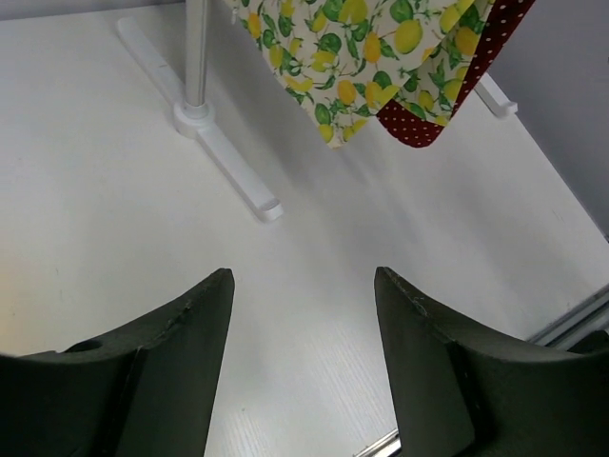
Q1. Estimate how far from the lens the spot at pixel column 255, row 325 is.
A1. Roughly 43.5 cm.

Q2. How far is it from the spot at pixel column 255, row 325 over to the spot at pixel column 138, row 271?
A2. That's roughly 14.9 cm.

Q3. Let me know whether the spot at pixel column 440, row 421 is farther from the camera than 4 cm. Return a boolean.
A3. true

Q4. Find the depth of the spot at pixel column 347, row 234.
A4. Somewhere near 50.9 cm.

Q5. Tell me if the spot at pixel column 46, row 146 is farther away than the spot at pixel column 383, row 300. Return a boolean.
A5. true

Q6. What is the distance between the camera and the spot at pixel column 138, row 271?
A6. I'd say 42.4 cm.

